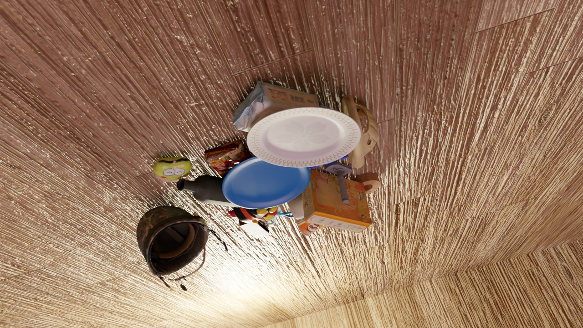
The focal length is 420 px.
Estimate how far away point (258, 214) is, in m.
1.261
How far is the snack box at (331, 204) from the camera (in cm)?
122.0
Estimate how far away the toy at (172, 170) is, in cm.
101.2
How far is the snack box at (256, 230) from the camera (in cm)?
140.5
